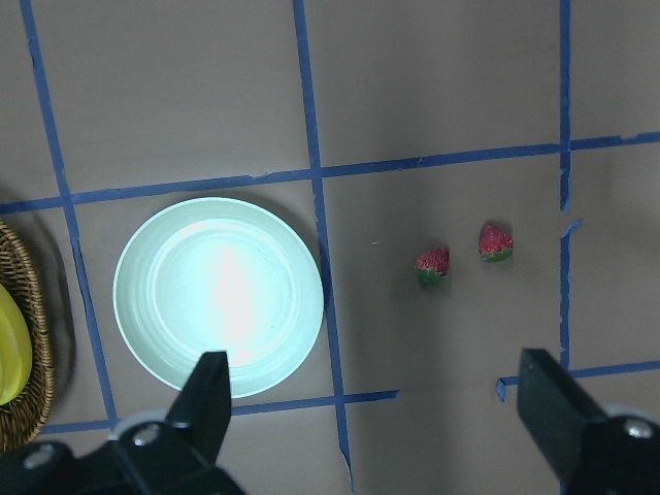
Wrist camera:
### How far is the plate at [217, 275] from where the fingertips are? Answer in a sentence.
Distance from the claw tips to the plate at [217, 275] is estimated at 333 millimetres.

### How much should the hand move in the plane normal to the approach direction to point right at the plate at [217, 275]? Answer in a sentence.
To center the plate at [217, 275] on the tool axis, the gripper moves 135 millimetres left and 53 millimetres down.

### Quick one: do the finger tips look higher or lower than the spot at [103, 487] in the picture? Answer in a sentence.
In the picture, the finger tips appear higher than the spot at [103, 487].

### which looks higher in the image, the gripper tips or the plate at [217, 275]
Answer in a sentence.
The plate at [217, 275] is higher in the image.

